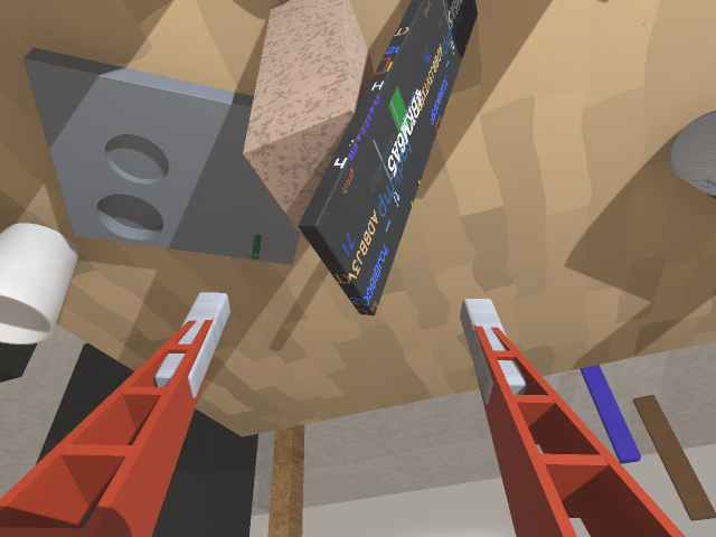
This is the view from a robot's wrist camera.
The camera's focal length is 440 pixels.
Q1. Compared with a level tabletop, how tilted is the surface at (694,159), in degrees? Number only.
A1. 90

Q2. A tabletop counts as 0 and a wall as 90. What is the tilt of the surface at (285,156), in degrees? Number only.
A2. 0

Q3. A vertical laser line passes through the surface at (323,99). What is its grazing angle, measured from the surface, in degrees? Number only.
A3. 0

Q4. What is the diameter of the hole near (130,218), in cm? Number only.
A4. 5

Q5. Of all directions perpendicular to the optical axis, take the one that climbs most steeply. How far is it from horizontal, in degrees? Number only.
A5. 49

